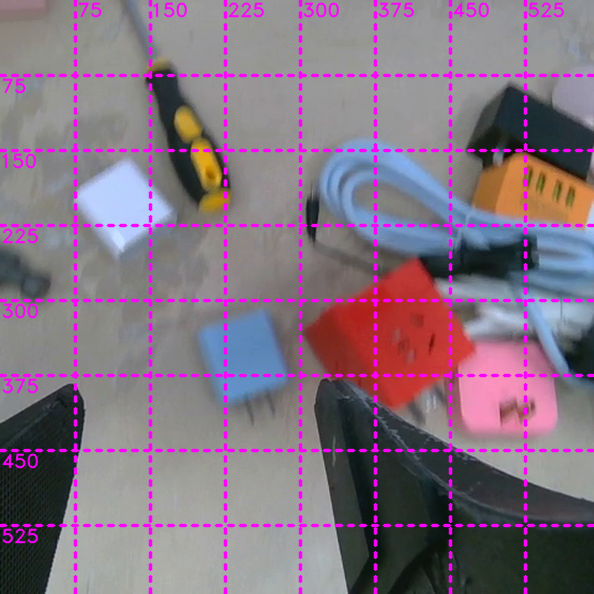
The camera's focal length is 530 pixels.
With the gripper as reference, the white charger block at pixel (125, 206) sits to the left.
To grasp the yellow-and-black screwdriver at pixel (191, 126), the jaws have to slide left.
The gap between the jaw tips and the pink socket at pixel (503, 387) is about 9.4 inches.
